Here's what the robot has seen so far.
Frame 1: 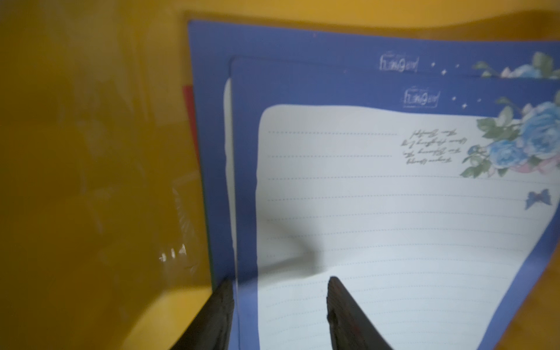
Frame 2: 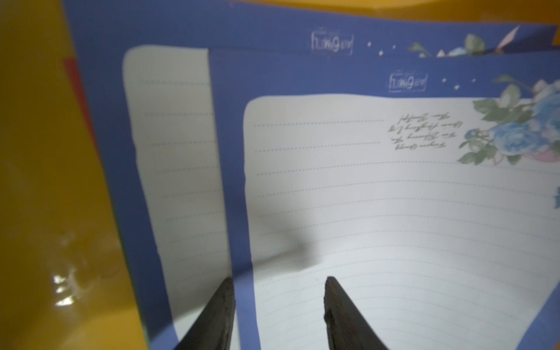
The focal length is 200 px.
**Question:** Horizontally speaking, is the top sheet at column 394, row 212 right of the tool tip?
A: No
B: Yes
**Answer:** B

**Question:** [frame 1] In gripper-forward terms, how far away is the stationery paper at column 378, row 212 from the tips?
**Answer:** 1.4 cm.

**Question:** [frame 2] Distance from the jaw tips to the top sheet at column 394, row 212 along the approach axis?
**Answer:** 2.0 cm.

